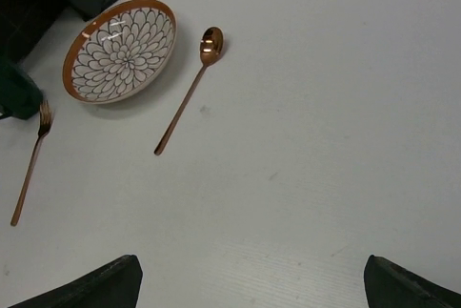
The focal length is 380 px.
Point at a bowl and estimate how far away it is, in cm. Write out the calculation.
Location: (121, 51)
Endpoints: (75, 98), (167, 6)
Size in pixels = √((167 - 75)² + (98 - 6)²) = 130 px
Actual size ≈ 20.3 cm
Depth = focal length · actual size / size in pixels = 380 · 20.3 / 130 = 59.3 cm
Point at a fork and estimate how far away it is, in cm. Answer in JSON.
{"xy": [45, 109], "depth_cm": 62.4}
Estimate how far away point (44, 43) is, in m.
0.709
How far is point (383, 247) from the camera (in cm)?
36.7
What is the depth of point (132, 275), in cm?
14.3
